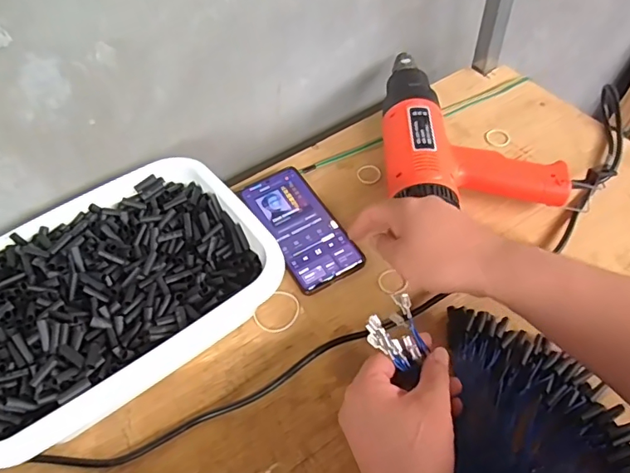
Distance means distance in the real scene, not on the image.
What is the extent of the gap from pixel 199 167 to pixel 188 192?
30mm

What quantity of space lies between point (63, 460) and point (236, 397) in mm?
155

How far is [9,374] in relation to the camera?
0.397 metres

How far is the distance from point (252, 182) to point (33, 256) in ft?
0.822

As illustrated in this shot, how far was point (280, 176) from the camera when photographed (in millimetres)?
605

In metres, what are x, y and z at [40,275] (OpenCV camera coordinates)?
(-0.247, 0.035, 0.446)

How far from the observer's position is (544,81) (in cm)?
99.6

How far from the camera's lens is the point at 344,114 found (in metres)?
0.747

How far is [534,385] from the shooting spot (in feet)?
1.431

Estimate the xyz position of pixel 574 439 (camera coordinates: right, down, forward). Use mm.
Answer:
(209, 164, 413)

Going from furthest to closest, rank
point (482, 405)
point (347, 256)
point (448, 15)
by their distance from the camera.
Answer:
point (448, 15) > point (347, 256) > point (482, 405)

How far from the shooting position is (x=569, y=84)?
3.434 ft

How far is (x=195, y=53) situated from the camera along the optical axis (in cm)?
55.5

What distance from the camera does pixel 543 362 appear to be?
1.463 ft

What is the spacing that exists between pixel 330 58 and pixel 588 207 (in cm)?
36.3

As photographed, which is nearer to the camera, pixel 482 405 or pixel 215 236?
pixel 482 405

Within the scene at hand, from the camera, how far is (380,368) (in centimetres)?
39.6

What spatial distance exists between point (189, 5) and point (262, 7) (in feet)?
0.288

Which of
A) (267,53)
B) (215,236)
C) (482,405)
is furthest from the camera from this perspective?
(267,53)

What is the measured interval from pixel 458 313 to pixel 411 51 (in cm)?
44.6

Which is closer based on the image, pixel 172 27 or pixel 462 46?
pixel 172 27

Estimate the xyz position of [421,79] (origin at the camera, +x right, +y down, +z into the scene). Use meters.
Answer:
(0.129, -0.192, 0.615)

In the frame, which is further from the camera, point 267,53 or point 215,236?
point 267,53
